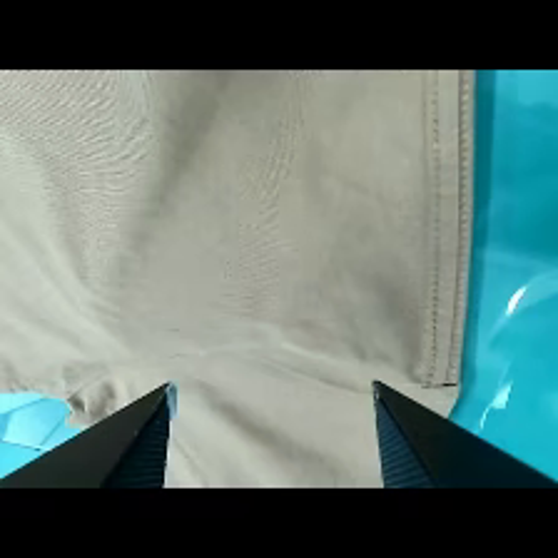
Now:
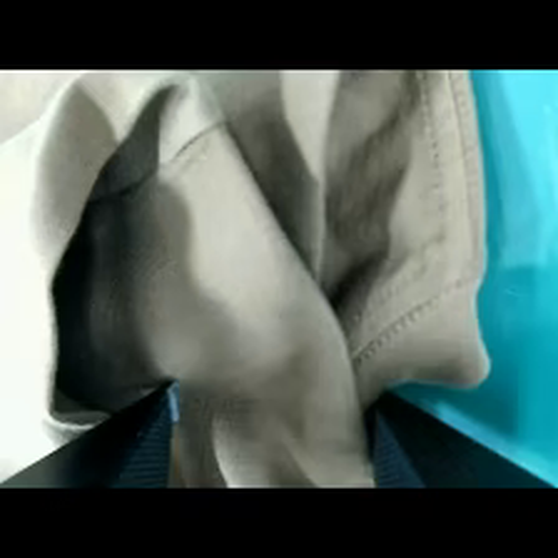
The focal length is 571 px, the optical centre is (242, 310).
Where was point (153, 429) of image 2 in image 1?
on the gripper
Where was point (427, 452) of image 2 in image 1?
on the gripper
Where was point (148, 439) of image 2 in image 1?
on the gripper
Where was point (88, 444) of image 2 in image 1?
on the gripper
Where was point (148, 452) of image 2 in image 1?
on the gripper
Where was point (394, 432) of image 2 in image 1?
on the gripper
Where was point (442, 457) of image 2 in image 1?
on the gripper
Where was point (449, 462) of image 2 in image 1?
on the gripper
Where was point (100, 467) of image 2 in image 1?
on the gripper
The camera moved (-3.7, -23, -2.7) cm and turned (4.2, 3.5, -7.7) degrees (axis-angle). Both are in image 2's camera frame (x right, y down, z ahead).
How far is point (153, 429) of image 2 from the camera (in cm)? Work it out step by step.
In image 1: it moves with the camera, so can't triangulate
Depth ≈ 13.1 cm
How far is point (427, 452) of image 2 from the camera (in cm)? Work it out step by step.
In image 1: it moves with the camera, so can't triangulate
Depth ≈ 12.3 cm
